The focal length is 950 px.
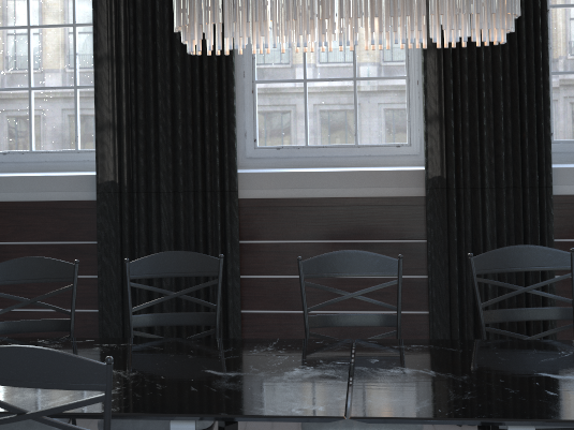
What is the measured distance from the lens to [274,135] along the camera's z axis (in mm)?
5095

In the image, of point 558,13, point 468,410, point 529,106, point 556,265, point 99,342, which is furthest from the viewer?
point 558,13

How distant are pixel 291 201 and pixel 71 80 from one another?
146 cm

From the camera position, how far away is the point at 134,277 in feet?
12.6

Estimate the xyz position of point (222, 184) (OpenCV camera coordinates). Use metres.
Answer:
(-0.32, -0.15, 4.77)

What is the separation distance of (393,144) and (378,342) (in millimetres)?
1855

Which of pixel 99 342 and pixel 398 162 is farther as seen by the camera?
pixel 398 162

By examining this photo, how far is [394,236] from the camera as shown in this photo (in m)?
4.72

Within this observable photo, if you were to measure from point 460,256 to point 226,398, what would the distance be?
2.18 metres

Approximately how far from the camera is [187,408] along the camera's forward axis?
264cm

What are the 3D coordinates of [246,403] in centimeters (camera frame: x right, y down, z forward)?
(-11, 51, 267)

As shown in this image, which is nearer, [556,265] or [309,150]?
[556,265]

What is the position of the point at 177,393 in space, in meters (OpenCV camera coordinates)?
(-0.31, 0.50, 2.78)

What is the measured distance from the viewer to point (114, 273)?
4843 mm

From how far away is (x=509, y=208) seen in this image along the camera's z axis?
460 centimetres

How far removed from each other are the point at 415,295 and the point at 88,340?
6.08 ft

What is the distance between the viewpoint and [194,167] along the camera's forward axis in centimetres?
476

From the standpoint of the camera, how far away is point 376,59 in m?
5.00

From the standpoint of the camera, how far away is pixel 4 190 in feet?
16.1

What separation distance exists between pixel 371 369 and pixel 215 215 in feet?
6.27

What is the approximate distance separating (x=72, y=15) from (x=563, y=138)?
2719mm

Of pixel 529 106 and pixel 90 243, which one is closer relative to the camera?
pixel 529 106

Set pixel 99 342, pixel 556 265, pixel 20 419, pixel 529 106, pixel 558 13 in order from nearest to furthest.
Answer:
pixel 20 419 → pixel 99 342 → pixel 556 265 → pixel 529 106 → pixel 558 13
